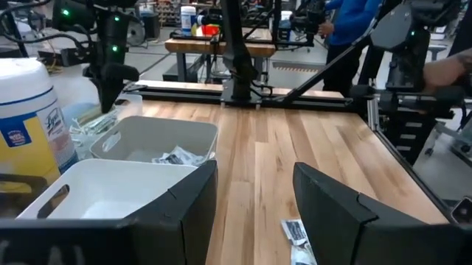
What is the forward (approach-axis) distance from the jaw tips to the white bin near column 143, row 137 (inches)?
The white bin near column 143, row 137 is 14.6 inches ahead.
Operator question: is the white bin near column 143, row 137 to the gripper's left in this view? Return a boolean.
True
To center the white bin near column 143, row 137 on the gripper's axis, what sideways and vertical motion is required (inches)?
Go 8.2 inches to the left and 4.8 inches down.
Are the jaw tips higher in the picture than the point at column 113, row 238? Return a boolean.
True.
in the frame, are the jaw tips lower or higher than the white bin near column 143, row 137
In the frame, the jaw tips appear lower than the white bin near column 143, row 137.
